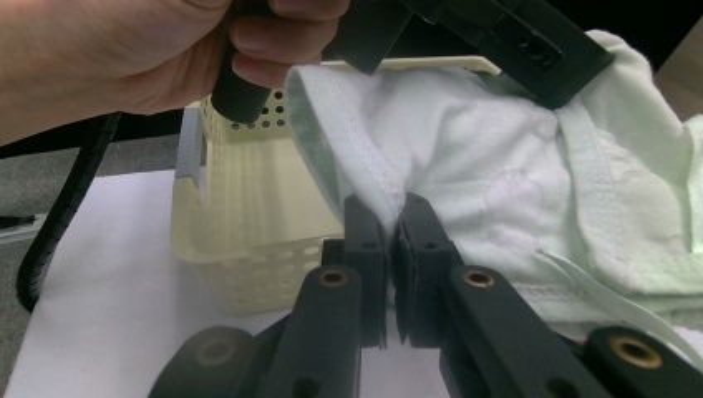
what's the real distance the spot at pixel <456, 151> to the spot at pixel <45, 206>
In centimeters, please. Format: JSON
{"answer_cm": 137.7}
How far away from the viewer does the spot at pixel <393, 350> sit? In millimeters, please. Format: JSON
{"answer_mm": 238}
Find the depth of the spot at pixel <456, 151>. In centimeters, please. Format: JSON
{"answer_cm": 12.2}
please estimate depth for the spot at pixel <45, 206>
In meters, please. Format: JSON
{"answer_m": 1.097}
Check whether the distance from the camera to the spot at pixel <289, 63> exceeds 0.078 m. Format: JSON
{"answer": true}
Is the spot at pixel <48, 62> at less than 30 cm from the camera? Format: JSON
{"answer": true}
